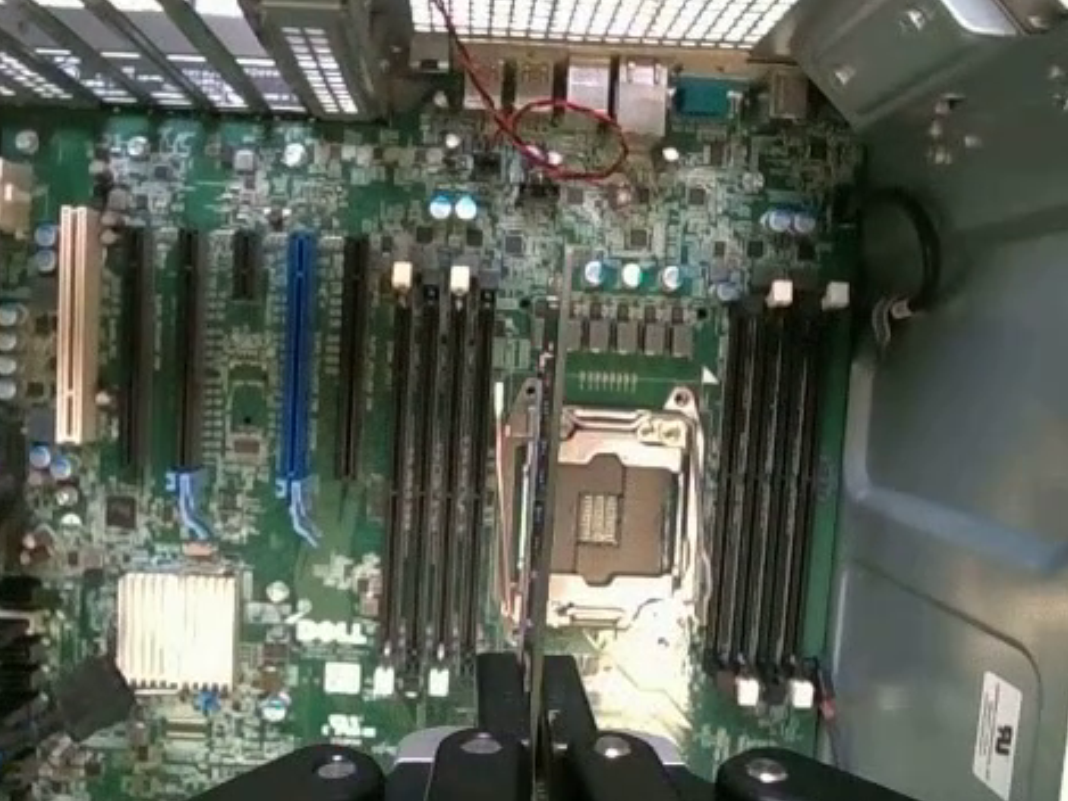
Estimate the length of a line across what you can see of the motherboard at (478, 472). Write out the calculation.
Actual size ≈ 30.6 cm
Opposite edges: (29, 477), (839, 469)
Size in the image = √((839 - 29)² + (477 - 469)²) = 810 px
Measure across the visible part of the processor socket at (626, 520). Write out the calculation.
Actual size ≈ 8.3 cm
Opposite edges: (626, 410), (626, 626)
Size in the image = 626 - 410 = 216 px
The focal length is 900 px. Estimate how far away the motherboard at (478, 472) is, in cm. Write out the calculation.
Distance from the camera = focal length × actual size / size in the image = 900 × 30.6 / 810 = 34.0 cm
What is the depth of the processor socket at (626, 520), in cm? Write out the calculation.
Distance from the camera = focal length × actual size / size in the image = 900 × 8.3 / 216 = 34.6 cm
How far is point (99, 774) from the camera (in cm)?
35.2
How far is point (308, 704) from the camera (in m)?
0.350
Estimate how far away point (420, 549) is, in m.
0.341
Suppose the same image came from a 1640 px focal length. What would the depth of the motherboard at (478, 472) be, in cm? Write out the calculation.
Distance from the camera = focal length × actual size / size in the image = 1640 × 30.6 / 810 = 62.0 cm
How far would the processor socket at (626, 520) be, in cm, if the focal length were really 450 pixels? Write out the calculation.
Distance from the camera = focal length × actual size / size in the image = 450 × 8.3 / 216 = 17.3 cm
